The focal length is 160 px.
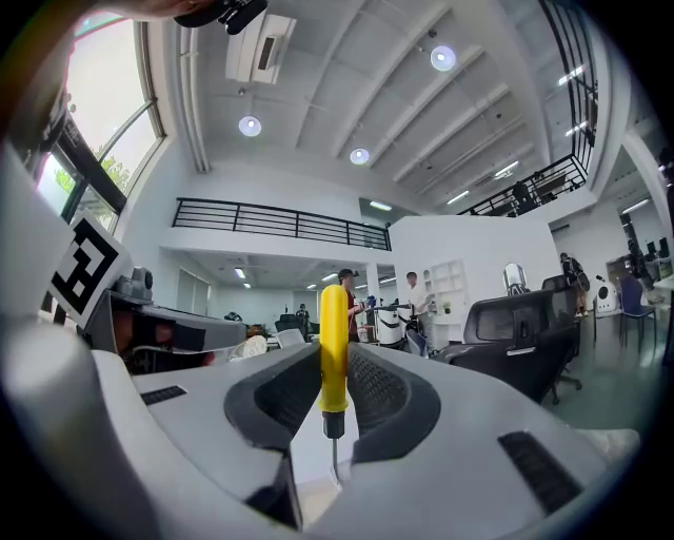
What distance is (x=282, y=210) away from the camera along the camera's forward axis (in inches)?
150.93

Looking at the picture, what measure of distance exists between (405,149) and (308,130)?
3.356 m

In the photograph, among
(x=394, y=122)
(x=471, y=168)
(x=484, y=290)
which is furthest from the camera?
(x=471, y=168)

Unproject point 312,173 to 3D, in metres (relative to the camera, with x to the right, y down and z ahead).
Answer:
(-0.794, -2.944, 4.543)

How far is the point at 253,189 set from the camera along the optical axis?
3.689 m

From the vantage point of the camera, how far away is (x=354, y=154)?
3731mm

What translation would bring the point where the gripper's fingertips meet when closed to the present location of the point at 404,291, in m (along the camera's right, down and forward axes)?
(1.890, 0.629, 4.111)

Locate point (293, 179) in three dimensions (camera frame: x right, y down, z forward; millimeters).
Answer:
(-1303, -2574, 4252)

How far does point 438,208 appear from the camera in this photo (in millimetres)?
7115

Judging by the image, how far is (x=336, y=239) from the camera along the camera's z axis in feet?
14.670

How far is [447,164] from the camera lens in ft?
15.487

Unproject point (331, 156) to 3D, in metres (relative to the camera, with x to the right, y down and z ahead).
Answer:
(-0.220, -3.837, 4.868)

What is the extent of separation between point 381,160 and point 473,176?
161.37 inches

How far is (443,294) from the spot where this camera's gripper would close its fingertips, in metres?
3.918

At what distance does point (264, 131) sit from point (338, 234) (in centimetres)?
388.2

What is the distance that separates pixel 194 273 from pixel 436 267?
23.579 feet

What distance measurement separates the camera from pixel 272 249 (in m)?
3.404

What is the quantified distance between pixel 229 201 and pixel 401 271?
493.5 cm

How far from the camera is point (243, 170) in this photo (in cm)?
364.9

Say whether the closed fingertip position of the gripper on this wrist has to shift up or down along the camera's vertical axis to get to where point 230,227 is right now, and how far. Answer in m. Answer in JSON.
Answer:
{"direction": "up", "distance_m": 1.001}

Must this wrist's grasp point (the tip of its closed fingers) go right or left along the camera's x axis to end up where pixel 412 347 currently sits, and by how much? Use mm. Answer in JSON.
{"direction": "right", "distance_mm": 755}

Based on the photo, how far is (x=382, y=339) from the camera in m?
3.201

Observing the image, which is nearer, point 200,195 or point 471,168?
point 200,195

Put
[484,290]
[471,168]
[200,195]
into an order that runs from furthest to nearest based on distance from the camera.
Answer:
[471,168], [200,195], [484,290]

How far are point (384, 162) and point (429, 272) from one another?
14.449 ft

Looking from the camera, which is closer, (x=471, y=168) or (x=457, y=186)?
(x=471, y=168)
